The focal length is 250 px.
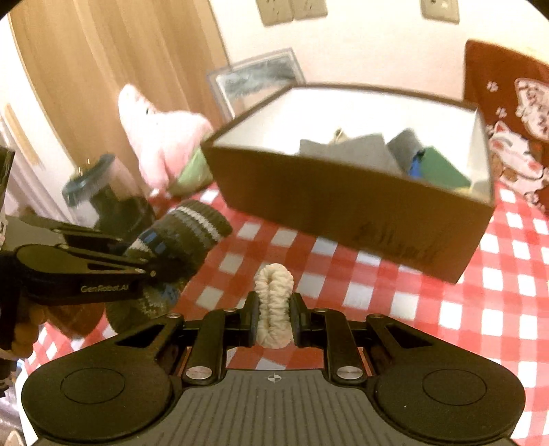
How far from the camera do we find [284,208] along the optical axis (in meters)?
0.312

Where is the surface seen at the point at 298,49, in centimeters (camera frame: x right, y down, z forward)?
(5.9, -45.9, 50.2)

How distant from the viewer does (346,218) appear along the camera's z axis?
25.9cm

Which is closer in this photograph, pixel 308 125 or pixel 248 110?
pixel 248 110

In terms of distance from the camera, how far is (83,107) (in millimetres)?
317

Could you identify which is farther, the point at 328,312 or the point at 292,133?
the point at 292,133

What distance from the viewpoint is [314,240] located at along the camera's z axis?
1.039 ft

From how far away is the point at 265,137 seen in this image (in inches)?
16.35

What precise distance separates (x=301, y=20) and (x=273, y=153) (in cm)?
46.4

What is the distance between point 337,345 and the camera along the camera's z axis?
0.071 meters

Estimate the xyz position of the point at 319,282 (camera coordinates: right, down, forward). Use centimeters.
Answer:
(5.1, 5.0, 27.9)

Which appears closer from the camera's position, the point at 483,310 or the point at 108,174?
the point at 483,310

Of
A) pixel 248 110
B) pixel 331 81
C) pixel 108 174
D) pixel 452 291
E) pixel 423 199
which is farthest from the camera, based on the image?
pixel 331 81

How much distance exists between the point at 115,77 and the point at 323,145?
41.3 cm

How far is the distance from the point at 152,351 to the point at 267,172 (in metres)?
0.240

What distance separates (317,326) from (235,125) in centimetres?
33.7

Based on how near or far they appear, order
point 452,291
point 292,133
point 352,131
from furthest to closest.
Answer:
1. point 292,133
2. point 352,131
3. point 452,291

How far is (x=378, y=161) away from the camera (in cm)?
31.9

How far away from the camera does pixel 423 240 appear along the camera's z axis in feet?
0.702

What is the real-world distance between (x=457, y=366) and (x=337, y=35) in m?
0.632

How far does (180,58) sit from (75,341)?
612mm

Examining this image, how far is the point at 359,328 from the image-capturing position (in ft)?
0.285

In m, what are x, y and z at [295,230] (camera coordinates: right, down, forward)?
(0.029, -0.009, 0.334)
